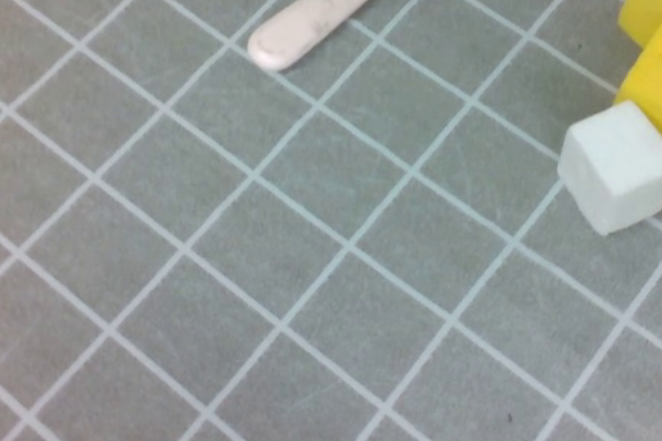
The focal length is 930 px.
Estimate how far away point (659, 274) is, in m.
0.36
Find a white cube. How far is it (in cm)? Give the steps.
Location: (618, 167)
Opposite edges: (573, 196), (661, 137)
Apparent span = sqrt((661 - 573)**2 + (196 - 137)**2) = 106 px
Physical span ~ 4.1 cm
Depth = focal length * physical span / apparent span = 930 * 4.1 / 106 = 36.0 cm
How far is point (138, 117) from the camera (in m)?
0.38
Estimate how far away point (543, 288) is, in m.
0.35
